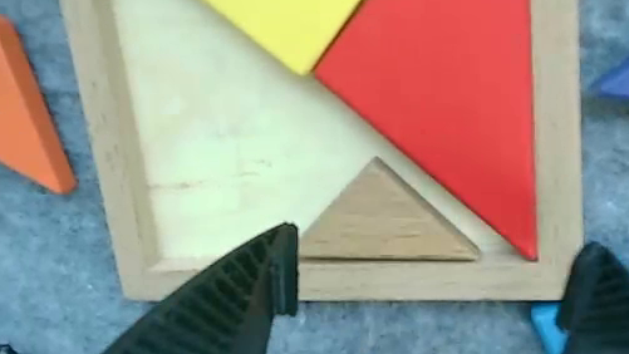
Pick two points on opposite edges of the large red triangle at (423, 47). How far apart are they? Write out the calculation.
Actual size ≈ 4.4 cm
Endpoints: (328, 50), (530, 45)
Size in pixels = sqrt((530 - 328)^2 + (50 - 45)^2) = 202 px
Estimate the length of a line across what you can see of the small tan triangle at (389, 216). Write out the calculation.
Actual size ≈ 2.2 cm
Endpoints: (389, 258), (390, 169)
Size in pixels = sqrt((390 - 389)^2 + (258 - 169)^2) = 89 px
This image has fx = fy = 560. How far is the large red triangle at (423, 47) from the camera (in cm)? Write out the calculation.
Distance from the camera = focal length * actual size / size in pixels = 560 * 4.4 / 202 = 12.2 cm
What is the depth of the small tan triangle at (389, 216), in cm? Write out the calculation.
Distance from the camera = focal length * actual size / size in pixels = 560 * 2.2 / 89 = 13.8 cm
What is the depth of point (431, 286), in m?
0.139
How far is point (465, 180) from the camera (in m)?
0.130
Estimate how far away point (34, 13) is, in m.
0.153
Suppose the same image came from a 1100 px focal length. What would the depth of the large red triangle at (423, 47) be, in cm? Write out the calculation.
Distance from the camera = focal length * actual size / size in pixels = 1100 * 4.4 / 202 = 24.0 cm
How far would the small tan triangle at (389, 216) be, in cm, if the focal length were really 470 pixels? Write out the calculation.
Distance from the camera = focal length * actual size / size in pixels = 470 * 2.2 / 89 = 11.6 cm
